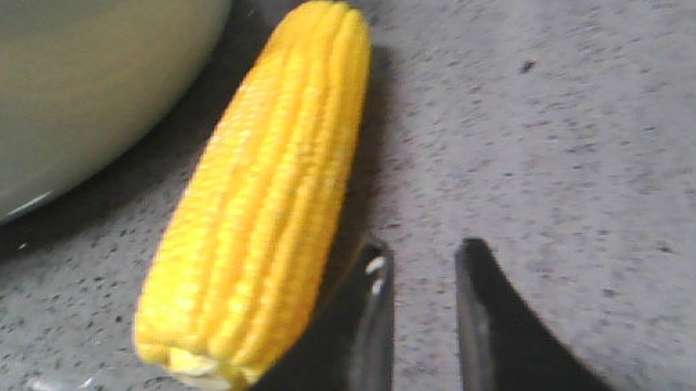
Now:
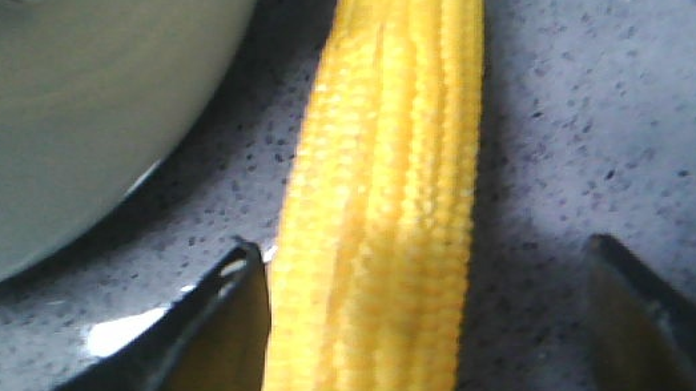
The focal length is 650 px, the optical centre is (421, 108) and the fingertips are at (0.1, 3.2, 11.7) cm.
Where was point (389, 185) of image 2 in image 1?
[279, 131]
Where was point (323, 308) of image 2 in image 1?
[216, 201]
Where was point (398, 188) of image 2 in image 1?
[286, 134]
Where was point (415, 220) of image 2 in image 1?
[295, 154]
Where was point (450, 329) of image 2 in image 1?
[317, 242]
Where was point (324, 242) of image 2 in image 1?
[225, 164]
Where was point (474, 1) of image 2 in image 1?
[360, 48]
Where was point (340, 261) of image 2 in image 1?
[234, 173]
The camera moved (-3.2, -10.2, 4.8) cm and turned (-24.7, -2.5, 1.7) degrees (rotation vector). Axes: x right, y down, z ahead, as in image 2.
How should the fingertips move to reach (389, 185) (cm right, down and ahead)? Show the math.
In image 1: (279, 131)
Lens distortion: small
Corrected for the turn = (279, 131) rotated by (24.7, 2.5, -1.7) degrees = (295, -158)
Parallax in y = -158 - 185 = -343 px
Pixels from centre = -158 - 108 = -266 px
Depth = (focal length * move down - pixels from centre * move ahead) / parallax = (650 * (-10.2) - (-266) * 4.8) / (-343) = (-6630 - (-1276.8)) / (-343) = -5353.2 / (-343) = 15.6 cm
Right of the camera = (x - centre x) * depth / focal length = (389 - 421) * 15.6 / 650 = -0.8 cm
Down from the camera = (y - centre y) * depth / focal length = (185 - 108) * 15.6 / 650 = 1.8 cm
Offset = (right, down, depth) - fingertips = (-0.8, 1.8, 15.6) - (0.1, 3.2, 11.7) = (-0.9, -1.4, 3.9) cm
Would closing now pinch that exact spot? no
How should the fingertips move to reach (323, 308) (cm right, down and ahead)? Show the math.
In image 1: (216, 201)
Lens distortion: small
Corrected for the turn = (216, 201) rotated by (24.7, 2.5, -1.7) degrees = (240, -79)
Parallax in y = -79 - 308 = -387 px
Pixels from centre = -79 - 108 = -187 px
Depth = (focal length * move down - pixels from centre * move ahead) / parallax = (650 * (-10.2) - (-187) * 4.8) / (-387) = (-6630 - (-897.6)) / (-387) = -5732.4 / (-387) = 14.8 cm
Right of the camera = (x - centre x) * depth / focal length = (323 - 421) * 14.8 / 650 = -2.2 cm
Down from the camera = (y - centre y) * depth / focal length = (308 - 108) * 14.8 / 650 = 4.6 cm
Offset = (right, down, depth) - fingertips = (-2.2, 4.6, 14.8) - (0.1, 3.2, 11.7) = (-2.3, 1.4, 3.1) cm
Would closing now pinch that exact spot? no
